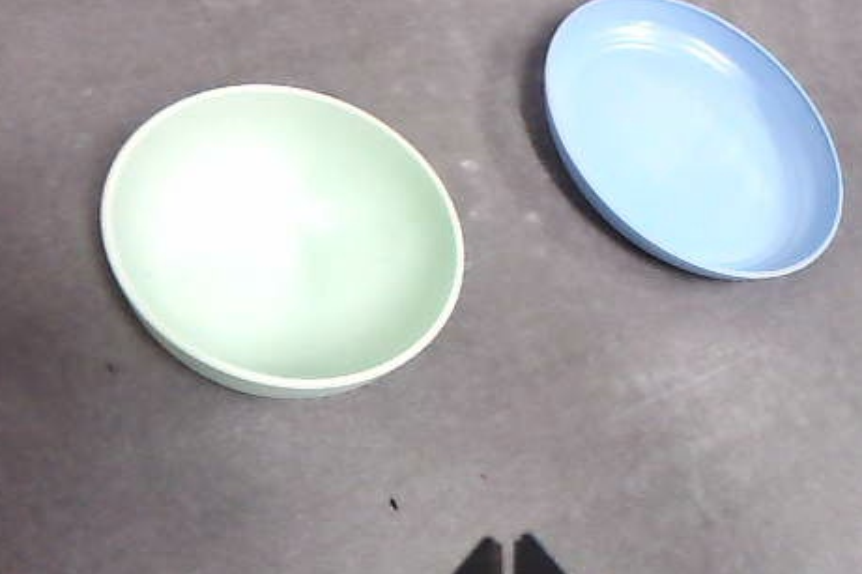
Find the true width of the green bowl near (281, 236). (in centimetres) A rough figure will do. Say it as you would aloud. fourteen centimetres
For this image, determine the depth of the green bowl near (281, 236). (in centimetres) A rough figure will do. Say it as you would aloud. thirty-eight centimetres
